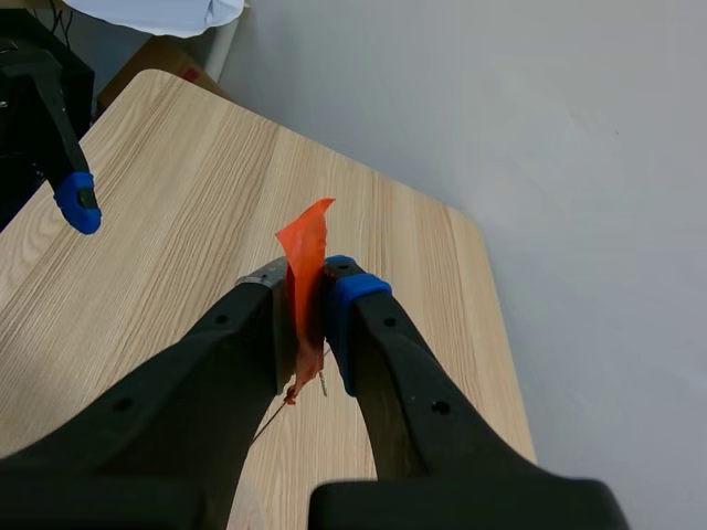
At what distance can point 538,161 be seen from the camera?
70.3 cm

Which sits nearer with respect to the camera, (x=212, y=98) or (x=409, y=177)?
(x=212, y=98)

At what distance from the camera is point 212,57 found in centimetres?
92.1

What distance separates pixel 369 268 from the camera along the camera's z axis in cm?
58.2

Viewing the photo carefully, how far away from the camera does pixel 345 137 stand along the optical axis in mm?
881

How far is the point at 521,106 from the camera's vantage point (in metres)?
0.679

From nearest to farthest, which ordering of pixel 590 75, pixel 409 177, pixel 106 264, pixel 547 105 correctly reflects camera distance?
pixel 106 264 < pixel 590 75 < pixel 547 105 < pixel 409 177

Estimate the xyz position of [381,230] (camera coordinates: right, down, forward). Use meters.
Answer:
(0.032, -0.048, 0.648)

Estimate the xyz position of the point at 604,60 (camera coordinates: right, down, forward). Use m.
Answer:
(0.343, -0.283, 0.597)

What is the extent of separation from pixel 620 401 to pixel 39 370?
0.877m

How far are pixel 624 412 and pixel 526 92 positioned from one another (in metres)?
0.603

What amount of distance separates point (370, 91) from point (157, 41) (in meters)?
0.491

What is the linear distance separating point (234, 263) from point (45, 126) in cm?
26.9

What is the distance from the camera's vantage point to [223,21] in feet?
2.628

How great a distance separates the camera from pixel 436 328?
577 mm

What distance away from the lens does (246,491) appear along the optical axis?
34.5 cm

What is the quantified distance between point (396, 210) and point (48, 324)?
48.9cm

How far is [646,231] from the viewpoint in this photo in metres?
0.660

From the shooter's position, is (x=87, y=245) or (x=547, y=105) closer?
(x=87, y=245)

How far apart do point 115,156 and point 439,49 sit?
513 millimetres

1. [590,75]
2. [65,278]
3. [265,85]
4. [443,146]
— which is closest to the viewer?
[65,278]

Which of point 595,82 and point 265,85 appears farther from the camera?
point 265,85

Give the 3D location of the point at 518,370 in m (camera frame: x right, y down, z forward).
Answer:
(0.324, 0.221, 0.881)
